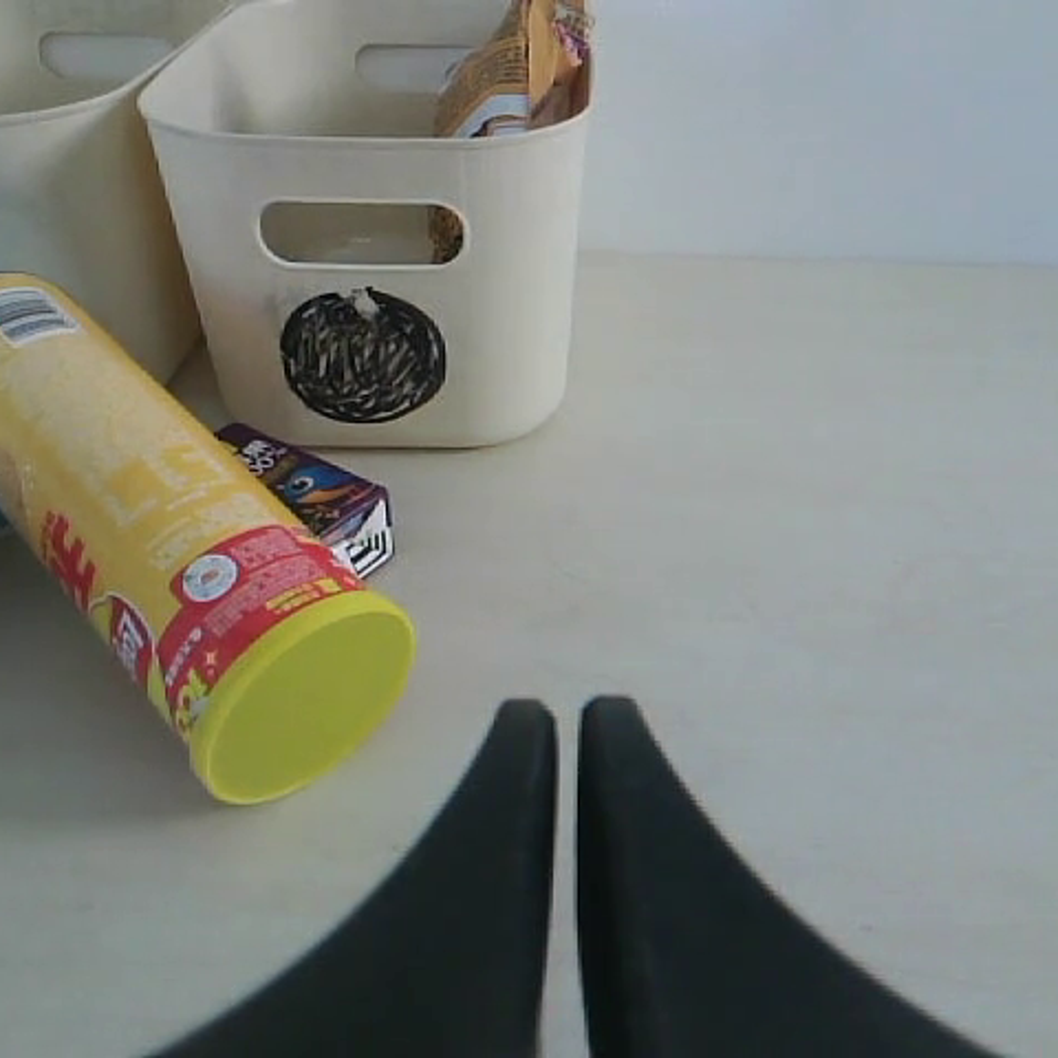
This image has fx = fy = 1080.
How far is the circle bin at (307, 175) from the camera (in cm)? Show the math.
Physical size ≈ 15.7 cm
Edges: (177, 223), (576, 223)
Size in the image = 576 − 177 = 399 px
Distance = focal length × physical size / size in the image = 1080 × 15.7 / 399 = 42.5 cm
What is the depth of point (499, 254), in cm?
42.6
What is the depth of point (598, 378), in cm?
54.7
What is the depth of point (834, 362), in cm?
56.4
